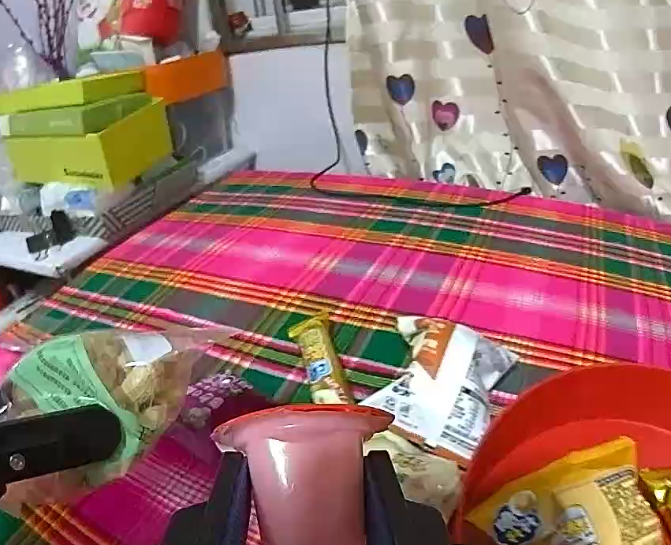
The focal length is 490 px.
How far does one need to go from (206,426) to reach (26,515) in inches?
5.80

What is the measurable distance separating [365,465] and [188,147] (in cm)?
85.0

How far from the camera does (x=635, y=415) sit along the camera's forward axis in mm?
264

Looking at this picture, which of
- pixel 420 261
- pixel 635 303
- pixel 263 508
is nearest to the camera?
pixel 263 508

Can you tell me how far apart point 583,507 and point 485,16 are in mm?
655

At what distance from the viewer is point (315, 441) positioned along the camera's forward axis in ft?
0.347

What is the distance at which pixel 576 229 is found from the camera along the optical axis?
1.755ft

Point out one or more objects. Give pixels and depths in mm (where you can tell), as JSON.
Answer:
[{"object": "yellow bar", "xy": [322, 355], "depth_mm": 334}, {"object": "black cable", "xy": [422, 202]}, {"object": "heart-patterned curtain", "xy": [619, 39], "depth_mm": 529}, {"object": "red lid", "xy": [317, 412]}]

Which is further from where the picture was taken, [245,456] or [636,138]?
[636,138]

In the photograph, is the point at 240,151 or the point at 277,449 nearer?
the point at 277,449

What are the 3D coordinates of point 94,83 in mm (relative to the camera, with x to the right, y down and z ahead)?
(-349, -293, 623)

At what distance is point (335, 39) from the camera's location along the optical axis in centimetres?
79.0

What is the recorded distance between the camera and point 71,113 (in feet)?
1.935

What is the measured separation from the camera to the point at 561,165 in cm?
65.1

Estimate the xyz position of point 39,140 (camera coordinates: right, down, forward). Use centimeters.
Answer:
(-45.3, -22.2, 63.7)

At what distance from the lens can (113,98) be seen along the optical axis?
65.1cm

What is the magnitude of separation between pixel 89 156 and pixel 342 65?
0.449m

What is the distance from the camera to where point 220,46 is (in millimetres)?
862
